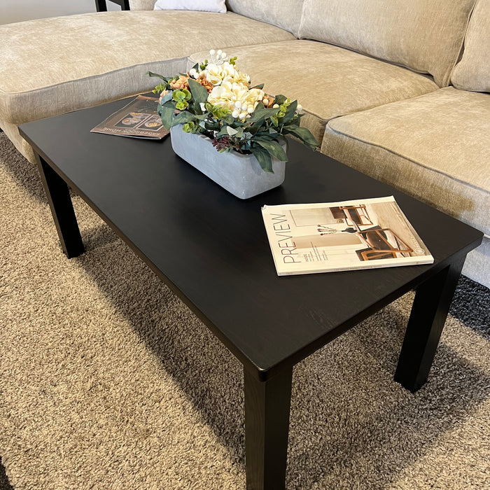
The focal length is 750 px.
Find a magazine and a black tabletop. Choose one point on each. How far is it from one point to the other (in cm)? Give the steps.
Magazine: pixel (341, 236), depth: about 138.8 cm
Black tabletop: pixel (234, 236), depth: about 142.3 cm
Gap across the image: about 20.1 cm
Depth gap = 142.3 - 138.8 = 3.5 cm
Straight-line distance = sqrt(gap across the image^2 + depth gap^2) = sqrt(20.1^2 + 3.5^2) = 20.4 cm
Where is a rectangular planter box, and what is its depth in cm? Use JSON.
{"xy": [226, 165], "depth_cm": 149.3}
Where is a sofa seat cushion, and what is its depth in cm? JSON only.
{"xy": [326, 78], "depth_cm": 207.8}
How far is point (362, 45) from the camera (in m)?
2.281
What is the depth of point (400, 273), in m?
1.323
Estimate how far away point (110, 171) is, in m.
1.618
